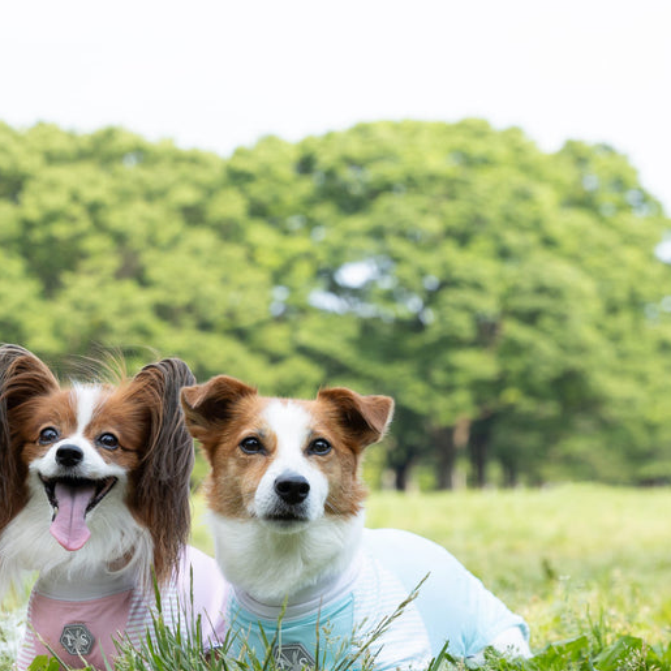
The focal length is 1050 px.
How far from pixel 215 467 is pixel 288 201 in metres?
25.1

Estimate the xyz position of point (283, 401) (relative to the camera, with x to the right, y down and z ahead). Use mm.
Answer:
(-189, 239, 3800)

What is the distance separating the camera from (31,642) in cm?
391

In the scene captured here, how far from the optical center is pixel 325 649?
11.7 ft

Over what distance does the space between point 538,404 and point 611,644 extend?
2562 cm

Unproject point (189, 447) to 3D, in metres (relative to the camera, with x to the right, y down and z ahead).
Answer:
(-0.55, 0.42, 3.94)

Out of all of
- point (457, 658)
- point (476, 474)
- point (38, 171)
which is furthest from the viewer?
point (476, 474)

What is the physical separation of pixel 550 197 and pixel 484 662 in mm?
25663

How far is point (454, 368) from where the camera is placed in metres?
26.6

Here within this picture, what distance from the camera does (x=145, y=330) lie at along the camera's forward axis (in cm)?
2513

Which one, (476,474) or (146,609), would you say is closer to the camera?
(146,609)

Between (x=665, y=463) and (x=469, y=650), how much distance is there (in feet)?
129

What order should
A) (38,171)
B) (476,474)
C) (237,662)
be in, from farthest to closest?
(476,474)
(38,171)
(237,662)

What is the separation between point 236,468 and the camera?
373 cm

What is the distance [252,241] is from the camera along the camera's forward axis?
27440 millimetres

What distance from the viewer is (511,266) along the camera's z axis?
27.4 m

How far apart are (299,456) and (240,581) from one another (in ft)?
1.72

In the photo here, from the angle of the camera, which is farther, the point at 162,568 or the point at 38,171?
the point at 38,171

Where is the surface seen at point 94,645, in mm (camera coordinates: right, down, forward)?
(-887, 1140, 3865)

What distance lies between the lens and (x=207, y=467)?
3.90 meters

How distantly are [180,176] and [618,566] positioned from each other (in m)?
21.5

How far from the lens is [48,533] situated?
12.8 ft
